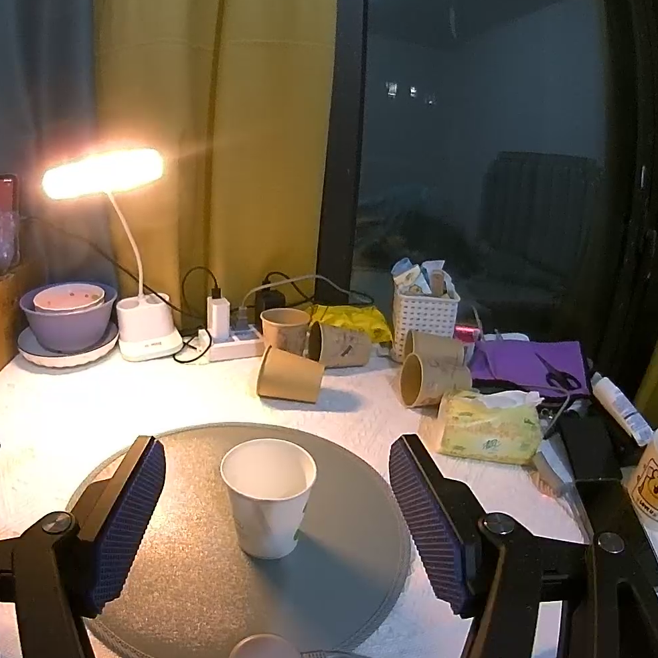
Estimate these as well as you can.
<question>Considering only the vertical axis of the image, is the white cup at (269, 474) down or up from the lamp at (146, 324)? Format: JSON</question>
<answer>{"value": "down"}</answer>
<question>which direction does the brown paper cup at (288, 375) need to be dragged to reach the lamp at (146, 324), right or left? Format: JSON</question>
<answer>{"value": "left"}</answer>
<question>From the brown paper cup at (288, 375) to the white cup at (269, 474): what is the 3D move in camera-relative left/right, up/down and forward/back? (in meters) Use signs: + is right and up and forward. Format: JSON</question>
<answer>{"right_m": -0.021, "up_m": -0.063, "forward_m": -0.196}</answer>
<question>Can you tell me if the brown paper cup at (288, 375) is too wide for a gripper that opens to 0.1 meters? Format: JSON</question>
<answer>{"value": false}</answer>
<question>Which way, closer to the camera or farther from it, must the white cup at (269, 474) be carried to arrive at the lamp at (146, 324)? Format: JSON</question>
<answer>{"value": "farther"}</answer>
